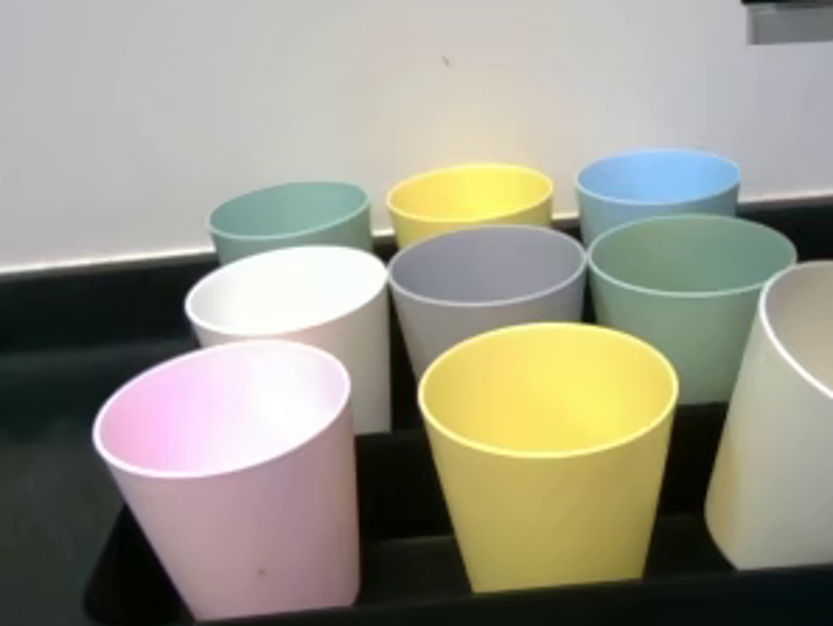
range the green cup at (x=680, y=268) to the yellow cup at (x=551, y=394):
11.7 centimetres
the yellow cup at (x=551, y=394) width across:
7.1 centimetres
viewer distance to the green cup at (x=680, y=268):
41.0 centimetres
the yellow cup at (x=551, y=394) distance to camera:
33.3 centimetres
